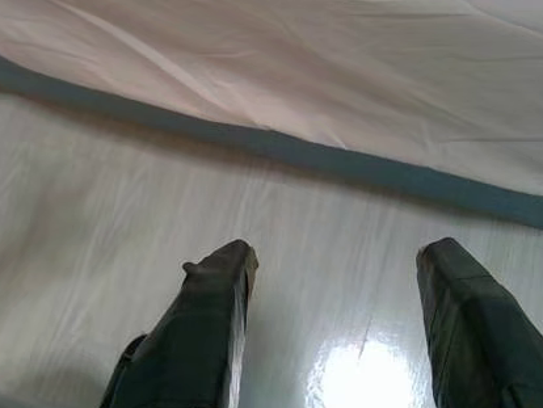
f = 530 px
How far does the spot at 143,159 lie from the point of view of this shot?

In this image, the depth of the spot at 143,159 is roughly 736 millimetres.

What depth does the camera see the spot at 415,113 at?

The depth of the spot at 415,113 is 399 millimetres.

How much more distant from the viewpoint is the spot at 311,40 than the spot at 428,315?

The depth offset of the spot at 311,40 relative to the spot at 428,315 is 272 millimetres.

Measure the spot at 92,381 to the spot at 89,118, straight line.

The straight-line distance between the spot at 92,381 and the spot at 89,118 is 356 millimetres.

